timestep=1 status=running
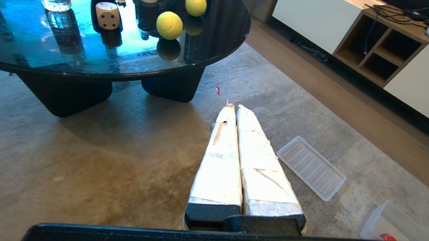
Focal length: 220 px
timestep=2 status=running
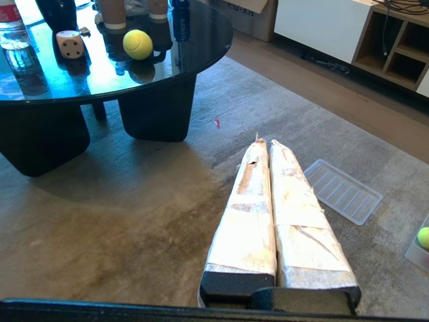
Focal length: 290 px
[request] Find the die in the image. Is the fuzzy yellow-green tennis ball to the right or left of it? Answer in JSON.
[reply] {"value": "right"}
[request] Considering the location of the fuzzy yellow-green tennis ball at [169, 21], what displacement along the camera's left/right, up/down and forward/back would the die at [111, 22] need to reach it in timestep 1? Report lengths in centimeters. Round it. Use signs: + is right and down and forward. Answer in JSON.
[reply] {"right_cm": 14, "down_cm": 0, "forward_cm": -1}
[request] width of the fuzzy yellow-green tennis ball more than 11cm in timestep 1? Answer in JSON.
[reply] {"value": false}
